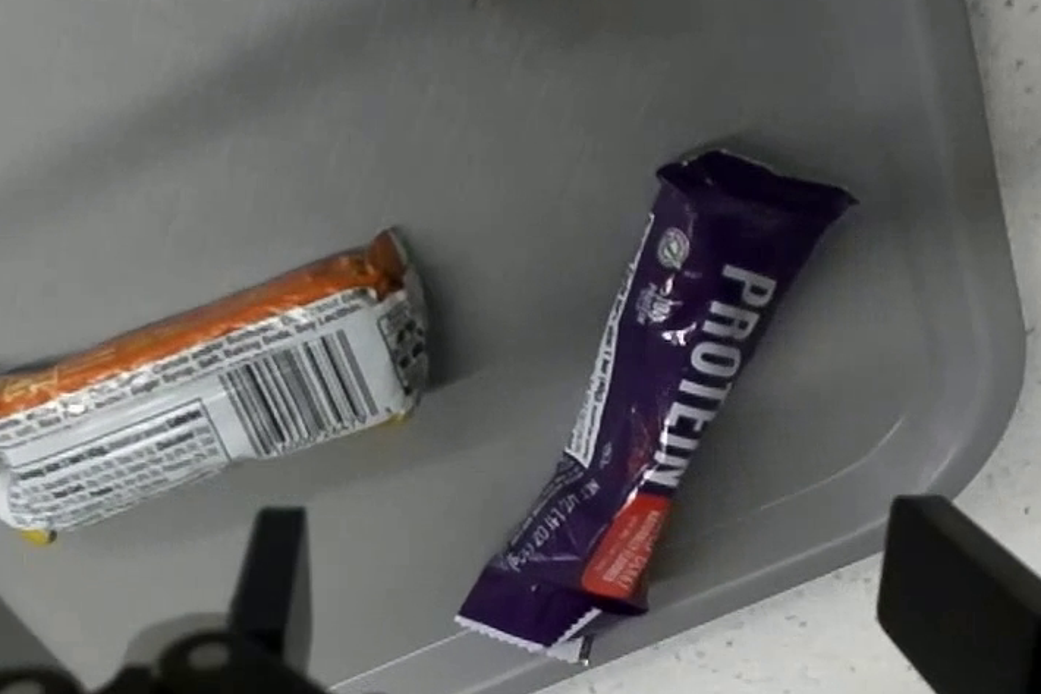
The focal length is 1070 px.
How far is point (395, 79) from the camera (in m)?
0.244
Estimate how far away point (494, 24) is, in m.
0.240
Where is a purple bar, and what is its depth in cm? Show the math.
Location: (664, 408)
Edges: (518, 646), (766, 167)
Span in pixels = √((766 - 518)² + (646 - 167)²) = 539 px
Real span ≈ 14.3 cm
Depth = focal length × real span / span in pixels = 1070 × 14.3 / 539 = 28.4 cm
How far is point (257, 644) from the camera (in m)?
0.120
